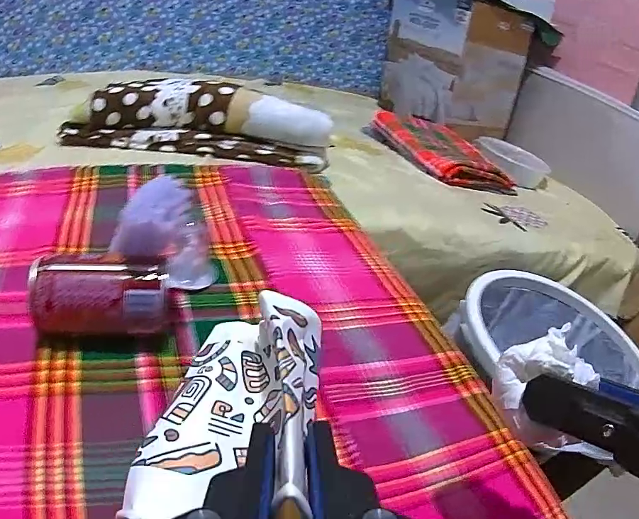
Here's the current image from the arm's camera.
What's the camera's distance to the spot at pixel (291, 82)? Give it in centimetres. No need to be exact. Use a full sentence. Relative to the camera, the spot at pixel (291, 82) sits at a depth of 145 centimetres.
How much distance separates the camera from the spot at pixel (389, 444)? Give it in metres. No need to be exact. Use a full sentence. From the lens, the spot at pixel (389, 444) is about 0.23 metres away.
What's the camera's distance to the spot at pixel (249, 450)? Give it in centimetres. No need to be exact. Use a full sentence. The spot at pixel (249, 450) is at a depth of 10 centimetres.
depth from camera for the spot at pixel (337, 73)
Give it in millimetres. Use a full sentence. The spot at pixel (337, 73) appears at a camera distance of 1484 millimetres.
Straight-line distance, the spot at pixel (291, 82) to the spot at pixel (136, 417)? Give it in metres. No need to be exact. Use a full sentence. The distance from the spot at pixel (291, 82) to the spot at pixel (136, 417) is 1.43 metres.
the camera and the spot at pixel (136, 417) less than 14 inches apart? yes
